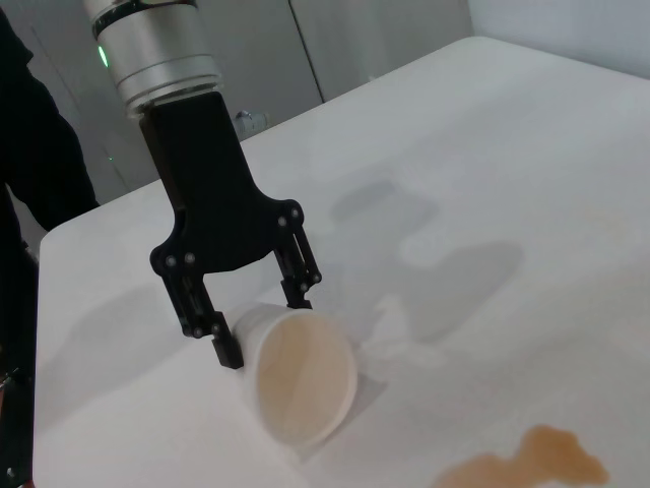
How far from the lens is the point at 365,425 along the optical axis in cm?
35.7

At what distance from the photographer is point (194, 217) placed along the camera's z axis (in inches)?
11.97

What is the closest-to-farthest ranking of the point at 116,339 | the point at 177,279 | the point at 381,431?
the point at 177,279, the point at 381,431, the point at 116,339

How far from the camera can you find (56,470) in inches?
15.80

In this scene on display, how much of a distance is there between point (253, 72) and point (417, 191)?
1.202 meters

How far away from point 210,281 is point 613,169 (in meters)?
0.342

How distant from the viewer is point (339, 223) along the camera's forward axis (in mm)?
546

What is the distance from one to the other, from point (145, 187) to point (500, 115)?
0.412 meters

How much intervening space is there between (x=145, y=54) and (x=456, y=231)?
0.282 metres

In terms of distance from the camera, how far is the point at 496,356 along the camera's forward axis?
0.371 m

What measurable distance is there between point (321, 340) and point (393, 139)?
1.188 feet

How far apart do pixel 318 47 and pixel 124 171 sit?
684mm

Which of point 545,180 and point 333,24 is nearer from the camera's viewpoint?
point 545,180

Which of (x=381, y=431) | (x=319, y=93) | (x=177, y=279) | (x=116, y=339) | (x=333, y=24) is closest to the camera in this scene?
(x=177, y=279)

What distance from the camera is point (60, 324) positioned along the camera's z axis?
1.777 feet

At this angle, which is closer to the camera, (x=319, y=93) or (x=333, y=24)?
(x=333, y=24)

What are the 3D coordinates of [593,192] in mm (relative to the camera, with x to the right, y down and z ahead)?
(200, -41, 475)

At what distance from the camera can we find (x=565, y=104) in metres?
0.602

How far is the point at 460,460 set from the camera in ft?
1.058

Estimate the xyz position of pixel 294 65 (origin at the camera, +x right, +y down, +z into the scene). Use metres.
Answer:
(-0.102, -0.485, 1.663)

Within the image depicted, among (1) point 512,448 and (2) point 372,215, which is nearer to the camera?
(1) point 512,448

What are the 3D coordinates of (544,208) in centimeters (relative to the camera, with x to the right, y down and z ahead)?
(16.4, -2.8, 47.7)

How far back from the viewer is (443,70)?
2.504ft
